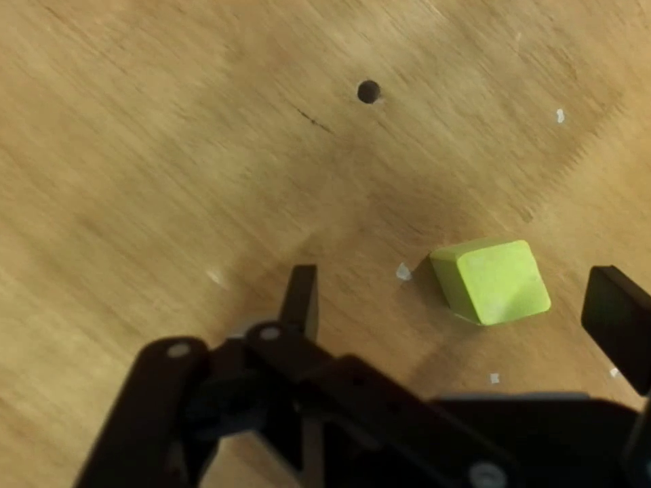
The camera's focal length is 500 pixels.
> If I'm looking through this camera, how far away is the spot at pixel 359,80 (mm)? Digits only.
217
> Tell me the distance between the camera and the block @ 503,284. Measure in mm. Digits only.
179
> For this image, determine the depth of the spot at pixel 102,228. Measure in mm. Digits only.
206
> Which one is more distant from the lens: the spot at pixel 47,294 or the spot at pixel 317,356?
spot at pixel 47,294
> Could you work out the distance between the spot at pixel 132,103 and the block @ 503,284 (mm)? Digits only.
163
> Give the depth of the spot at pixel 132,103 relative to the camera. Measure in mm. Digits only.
209
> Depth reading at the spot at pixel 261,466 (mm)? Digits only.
210
